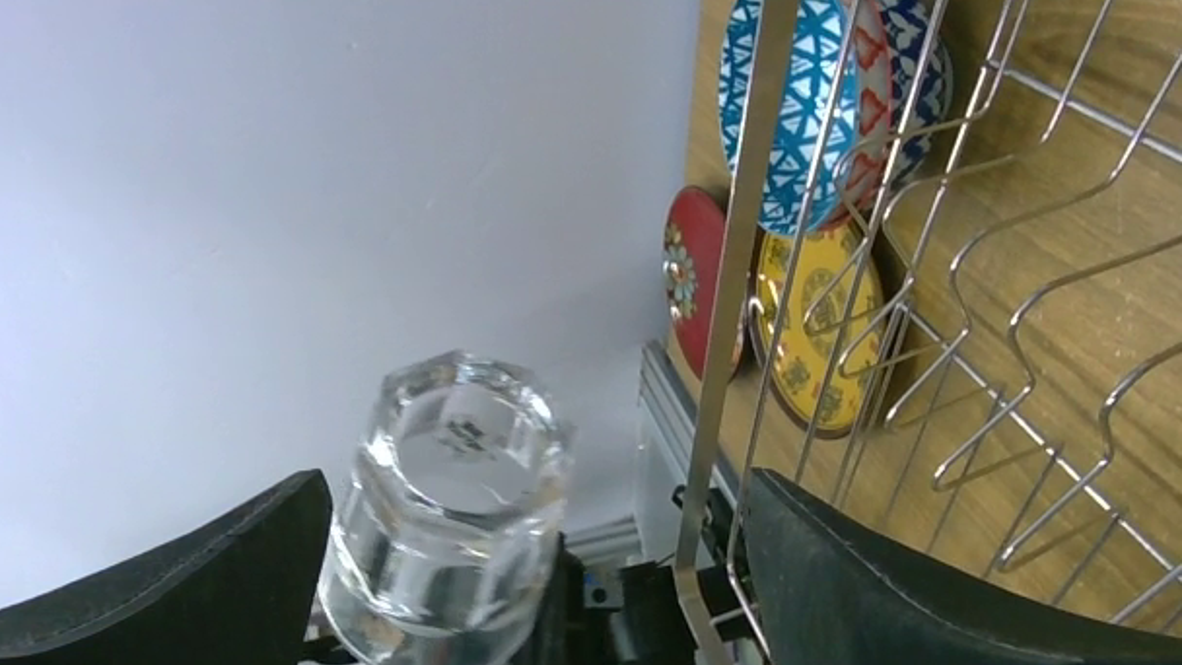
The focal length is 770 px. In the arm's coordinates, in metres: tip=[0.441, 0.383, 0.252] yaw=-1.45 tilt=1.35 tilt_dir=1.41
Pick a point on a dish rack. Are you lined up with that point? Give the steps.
Dish rack: at (1011, 448)
Going straight down, the gripper lands: right of the image
Offset right in the image ≈ -0.097 m
Offset up in the image ≈ -0.114 m
Image right, in the arm's axes = (cos(yaw), sin(yaw)) = (cos(-1.45), sin(-1.45)) = (0.121, -0.993)
Image up, in the arm's axes = (-sin(yaw), cos(yaw)) = (0.993, 0.121)
Move = offset right × image right + offset up × image up = -0.097 × (0.121, -0.993) + (-0.114) × (0.993, 0.121) = (-0.125, 0.083) m
Target = tip + move = (0.441, 0.383) + (-0.125, 0.083) = (0.316, 0.466) m
Length of the move = √((-0.125)² + 0.083²) = 0.150 m
Lined up (within 0.02 m)? 0.150 ≥ 0.02, so no
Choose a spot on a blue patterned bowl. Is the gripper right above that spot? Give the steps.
Blue patterned bowl: at (903, 10)
Going straight down, the gripper lands: right of the image
Offset right in the image ≈ -0.175 m
Offset up in the image ≈ 0.053 m
Image right, in the arm's axes = (cos(yaw), sin(yaw)) = (cos(-1.45), sin(-1.45)) = (0.121, -0.993)
Image up, in the arm's axes = (-sin(yaw), cos(yaw)) = (0.993, 0.121)
Move = offset right × image right + offset up × image up = -0.175 × (0.121, -0.993) + 0.053 × (0.993, 0.121) = (0.031, 0.180) m
Target = tip + move = (0.441, 0.383) + (0.031, 0.180) = (0.472, 0.563) m
Length of the move = √(0.031² + 0.180²) = 0.183 m
Lined up (within 0.02 m)? 0.183 ≥ 0.02, so no
